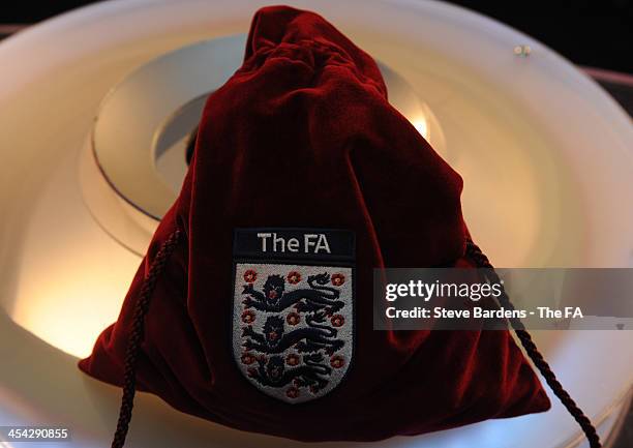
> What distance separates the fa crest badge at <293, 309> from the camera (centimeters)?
Looking through the camera, the fa crest badge at <293, 309> is about 70.1 centimeters away.
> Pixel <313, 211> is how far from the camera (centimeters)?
Measured from the camera, pixel <313, 211> is 70.1 centimeters away.
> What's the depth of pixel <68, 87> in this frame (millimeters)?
Pixel <68, 87> lies at roughly 1018 millimeters from the camera.
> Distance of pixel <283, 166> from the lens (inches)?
The distance between the lens and pixel <283, 166> is 27.6 inches.
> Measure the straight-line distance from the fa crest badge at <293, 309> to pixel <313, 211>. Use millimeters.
The estimated distance from pixel <313, 211> to the fa crest badge at <293, 309> is 58 millimeters.
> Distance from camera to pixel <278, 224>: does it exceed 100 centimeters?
No.
